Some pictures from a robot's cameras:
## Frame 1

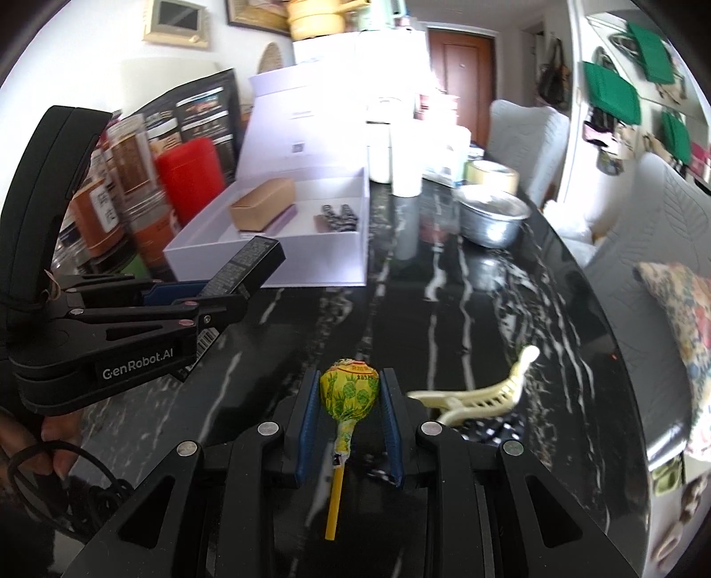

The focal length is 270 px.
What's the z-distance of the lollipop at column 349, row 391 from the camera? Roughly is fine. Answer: Approximately 10 cm.
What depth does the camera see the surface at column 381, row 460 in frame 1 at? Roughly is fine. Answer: Approximately 15 cm.
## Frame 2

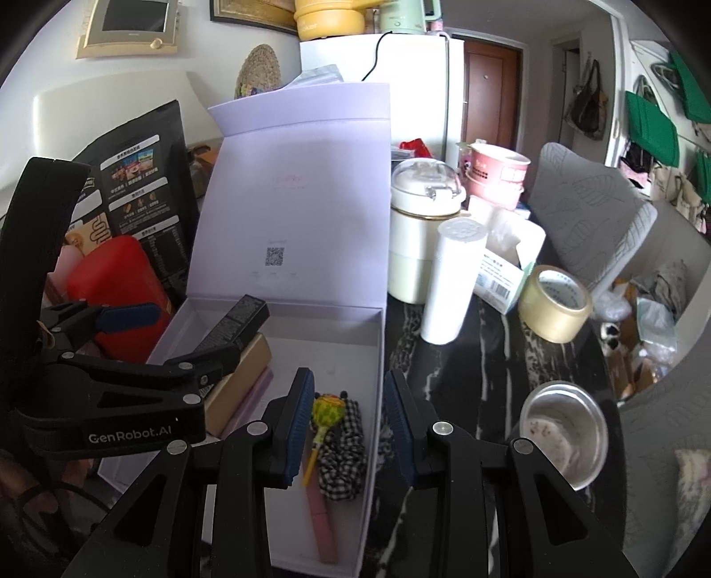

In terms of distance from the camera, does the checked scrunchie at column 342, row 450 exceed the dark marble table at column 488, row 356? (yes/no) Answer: No.
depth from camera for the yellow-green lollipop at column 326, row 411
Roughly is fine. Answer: Approximately 20 cm.
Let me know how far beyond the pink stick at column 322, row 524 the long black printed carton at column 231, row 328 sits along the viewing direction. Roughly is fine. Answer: Approximately 6 cm.
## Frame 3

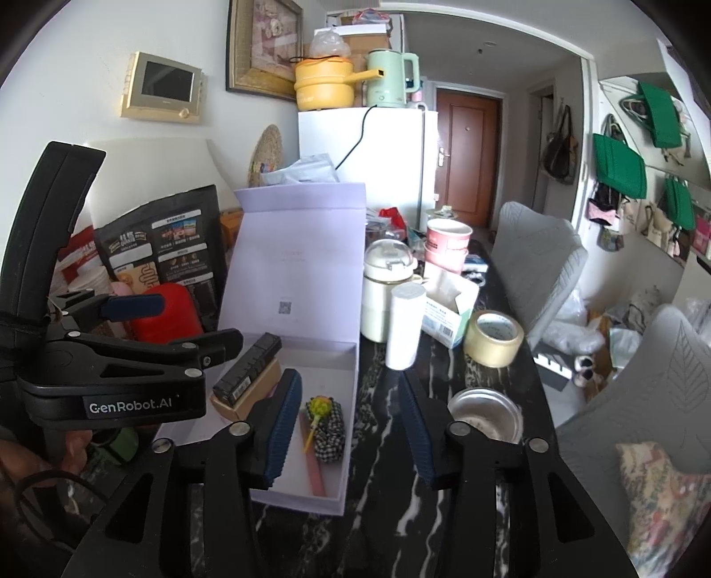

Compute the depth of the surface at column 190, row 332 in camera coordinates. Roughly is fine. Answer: Approximately 33 cm.
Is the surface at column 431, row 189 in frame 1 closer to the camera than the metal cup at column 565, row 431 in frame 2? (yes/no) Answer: No.
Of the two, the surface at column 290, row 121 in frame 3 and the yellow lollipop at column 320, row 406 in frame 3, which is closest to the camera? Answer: The yellow lollipop at column 320, row 406 in frame 3.
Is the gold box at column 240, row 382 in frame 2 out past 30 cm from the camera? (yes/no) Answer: No.
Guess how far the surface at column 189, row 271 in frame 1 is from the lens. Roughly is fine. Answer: Approximately 27 cm.
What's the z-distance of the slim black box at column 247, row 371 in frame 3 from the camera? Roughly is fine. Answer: Approximately 31 cm.
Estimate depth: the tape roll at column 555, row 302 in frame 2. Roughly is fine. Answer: Approximately 26 cm.
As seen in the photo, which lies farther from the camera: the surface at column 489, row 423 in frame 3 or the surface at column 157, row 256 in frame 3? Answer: The surface at column 157, row 256 in frame 3.
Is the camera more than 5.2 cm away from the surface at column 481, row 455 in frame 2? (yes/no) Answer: Yes.
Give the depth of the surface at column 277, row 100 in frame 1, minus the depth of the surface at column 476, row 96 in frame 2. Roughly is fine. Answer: -199 cm.
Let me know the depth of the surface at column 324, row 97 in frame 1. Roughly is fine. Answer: Approximately 41 cm.
